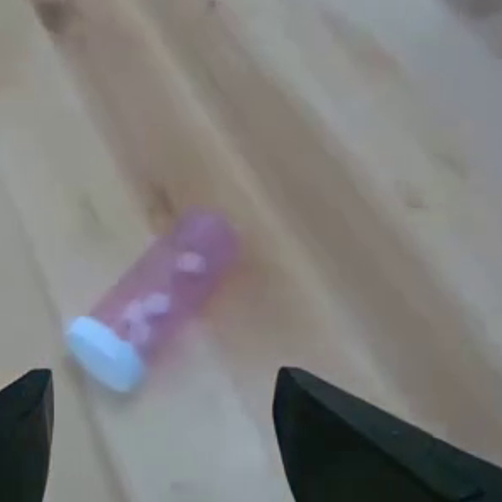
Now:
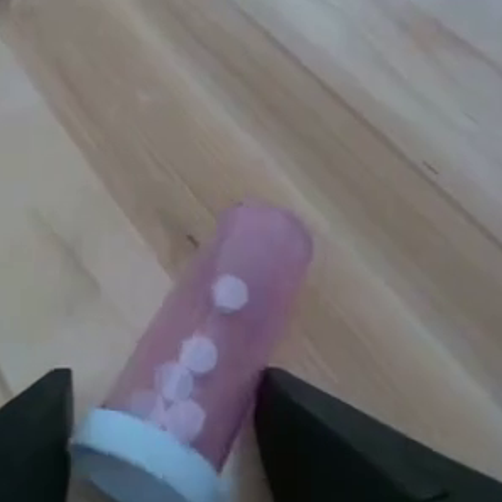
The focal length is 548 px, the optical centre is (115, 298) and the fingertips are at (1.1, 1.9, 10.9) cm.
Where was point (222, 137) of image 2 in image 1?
[201, 135]
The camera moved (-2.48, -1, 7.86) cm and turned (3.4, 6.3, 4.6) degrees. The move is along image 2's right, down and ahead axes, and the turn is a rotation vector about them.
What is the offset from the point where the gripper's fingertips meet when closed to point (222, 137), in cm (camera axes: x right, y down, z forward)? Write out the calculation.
Same point in image 1: (201, 135)
Lens distortion: small
Corrected for the turn = (201, 135) rotated by (-3.4, -6.3, -4.6) degrees = (128, 167)
Parallax in x = 128 − 222 = -94 px
Pixels from centre = 128 − 115 = 13 px
Depth = (focal length × move right − pixels from centre × move ahead) / parallax = (548 × (-2.48) − 13 × 7.86) / (-94) = (-1359.04 − 102.18) / (-94) = -1461.22 / (-94) = 15.5 cm
Right of the camera = (x − centre x) × depth / focal length = (222 − 115) × 15.5 / 548 = 3.0 cm
Down from the camera = (y − centre y) × depth / focal length = (137 − 298) × 15.5 / 548 = -4.6 cm
From the fingertips = (right, down, depth) − fingertips = (3.0, -4.6, 15.5) − (1.1, 1.9, 10.9) = (1.9, -6.5, 4.6) cm
Between the fingers? no
